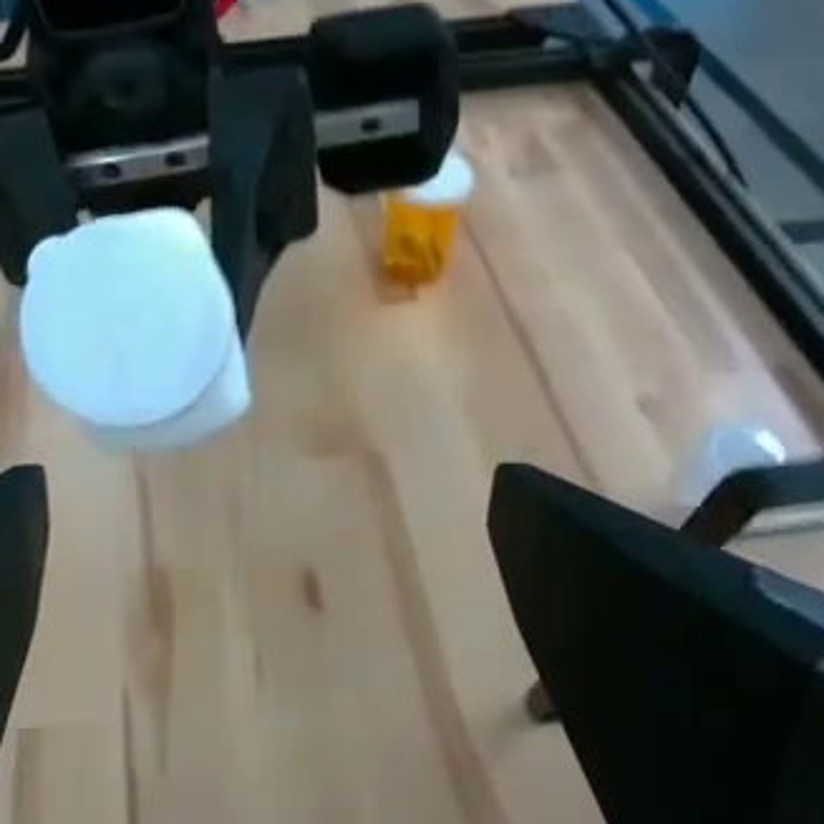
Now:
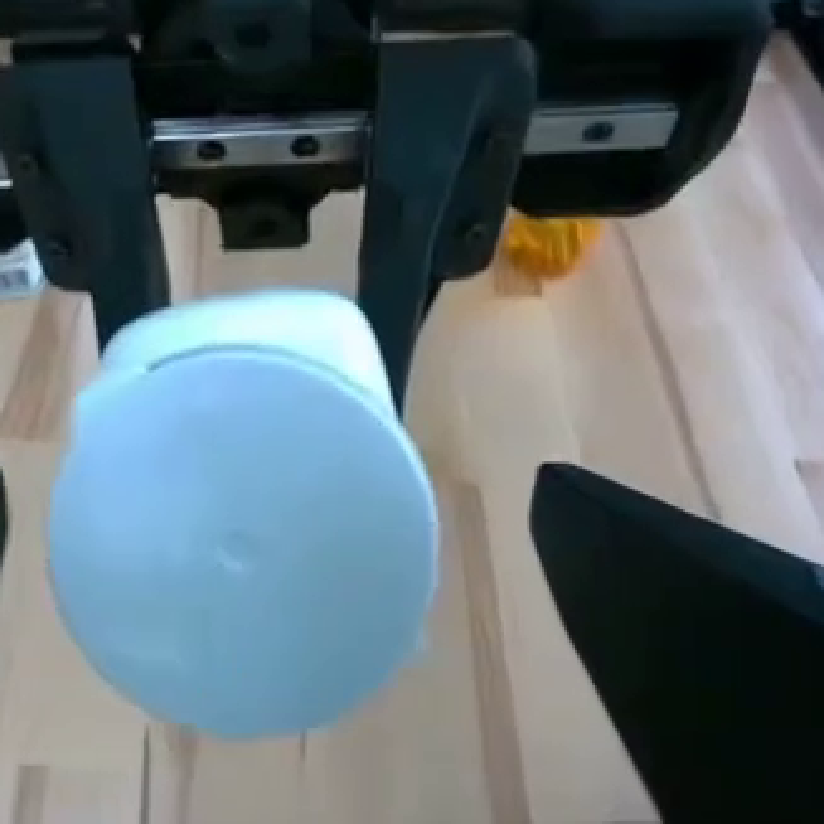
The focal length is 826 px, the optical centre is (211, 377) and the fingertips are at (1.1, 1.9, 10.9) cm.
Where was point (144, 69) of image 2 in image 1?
[57, 120]
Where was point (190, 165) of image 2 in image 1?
[98, 183]
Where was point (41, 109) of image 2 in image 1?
out of view
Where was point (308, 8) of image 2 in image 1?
[159, 65]
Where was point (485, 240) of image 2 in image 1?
[303, 207]
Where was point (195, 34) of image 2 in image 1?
[87, 92]
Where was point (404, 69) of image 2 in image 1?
[224, 94]
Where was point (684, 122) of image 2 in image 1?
[424, 112]
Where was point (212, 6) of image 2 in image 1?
[96, 71]
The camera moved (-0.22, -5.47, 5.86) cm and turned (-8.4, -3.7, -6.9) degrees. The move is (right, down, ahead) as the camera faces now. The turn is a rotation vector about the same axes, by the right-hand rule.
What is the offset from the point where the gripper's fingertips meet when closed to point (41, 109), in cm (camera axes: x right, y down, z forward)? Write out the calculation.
In image 1: out of view, so can't triangulate
Estimated depth ≈ 14.7 cm
Right of the camera = (x − centre x) × depth / focal length = (41 − 211) × 14.7 / 826 = -3.0 cm
Down from the camera = (y − centre y) × depth / focal length = (109 − 377) × 14.7 / 826 = -4.8 cm
Offset = (right, down, depth) − fingertips = (-3.0, -4.8, 14.7) − (1.1, 1.9, 10.9) = (-4.1, -6.7, 3.8) cm
Would closing now pinch that exact spot? no
